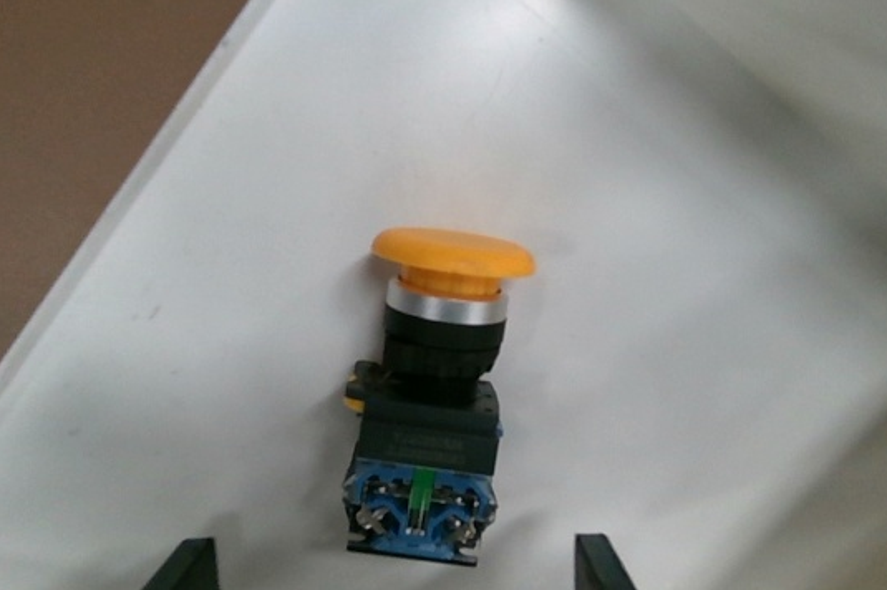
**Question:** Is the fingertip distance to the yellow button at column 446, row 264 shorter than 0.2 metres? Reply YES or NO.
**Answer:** YES.

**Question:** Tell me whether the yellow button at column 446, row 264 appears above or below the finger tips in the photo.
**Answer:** Above.

